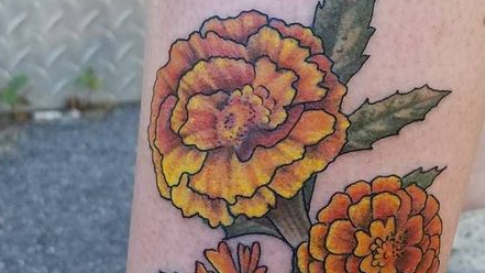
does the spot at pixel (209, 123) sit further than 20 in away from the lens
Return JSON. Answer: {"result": false}
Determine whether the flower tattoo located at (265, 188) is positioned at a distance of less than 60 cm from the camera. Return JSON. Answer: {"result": true}
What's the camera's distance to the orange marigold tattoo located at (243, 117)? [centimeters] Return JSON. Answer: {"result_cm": 35.9}
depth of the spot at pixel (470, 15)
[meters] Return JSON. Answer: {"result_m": 0.360}
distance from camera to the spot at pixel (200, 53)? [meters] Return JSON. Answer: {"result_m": 0.360}
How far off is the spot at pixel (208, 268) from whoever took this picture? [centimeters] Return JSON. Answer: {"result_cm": 36.7}
